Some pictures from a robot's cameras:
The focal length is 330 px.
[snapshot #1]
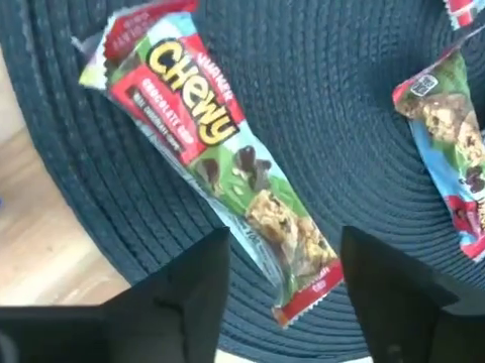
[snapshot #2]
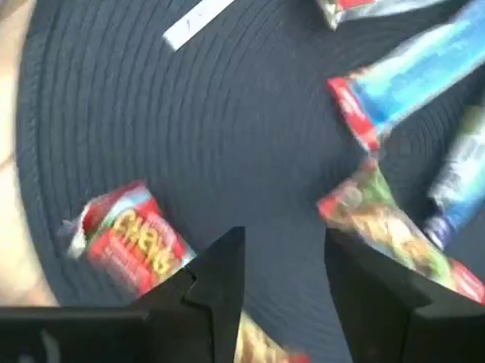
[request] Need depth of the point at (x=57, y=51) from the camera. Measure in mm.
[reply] 144 mm
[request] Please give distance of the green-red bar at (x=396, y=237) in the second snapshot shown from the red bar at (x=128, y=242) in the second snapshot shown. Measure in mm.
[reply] 128 mm
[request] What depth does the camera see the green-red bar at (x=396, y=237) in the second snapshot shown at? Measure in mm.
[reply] 162 mm
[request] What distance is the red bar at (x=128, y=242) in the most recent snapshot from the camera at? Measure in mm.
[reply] 141 mm
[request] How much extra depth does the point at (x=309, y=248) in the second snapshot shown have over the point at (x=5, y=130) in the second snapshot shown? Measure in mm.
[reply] 29 mm
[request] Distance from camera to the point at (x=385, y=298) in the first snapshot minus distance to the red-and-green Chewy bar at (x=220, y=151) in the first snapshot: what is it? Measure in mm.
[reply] -29 mm
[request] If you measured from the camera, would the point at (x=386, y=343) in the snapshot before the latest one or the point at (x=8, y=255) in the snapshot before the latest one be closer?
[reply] the point at (x=386, y=343) in the snapshot before the latest one
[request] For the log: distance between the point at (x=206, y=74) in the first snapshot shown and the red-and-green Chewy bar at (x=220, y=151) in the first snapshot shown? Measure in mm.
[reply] 24 mm
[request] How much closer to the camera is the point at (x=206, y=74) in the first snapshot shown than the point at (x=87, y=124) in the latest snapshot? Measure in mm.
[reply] 48 mm
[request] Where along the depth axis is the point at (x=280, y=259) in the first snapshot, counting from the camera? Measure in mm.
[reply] 118 mm
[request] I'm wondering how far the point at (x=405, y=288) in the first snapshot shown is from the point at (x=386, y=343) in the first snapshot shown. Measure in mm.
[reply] 18 mm
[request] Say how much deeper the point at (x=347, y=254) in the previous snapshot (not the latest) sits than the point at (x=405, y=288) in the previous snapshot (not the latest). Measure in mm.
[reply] 32 mm
